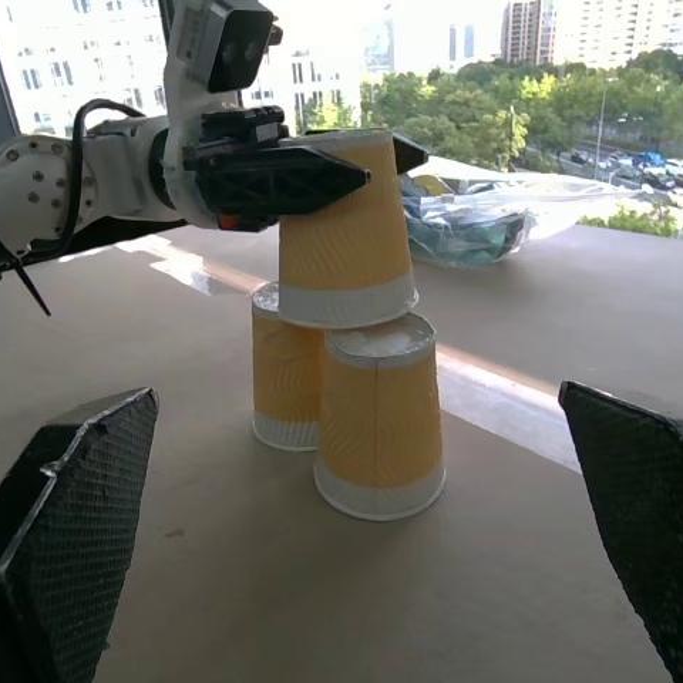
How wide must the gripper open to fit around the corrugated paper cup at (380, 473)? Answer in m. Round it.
~0.06 m.
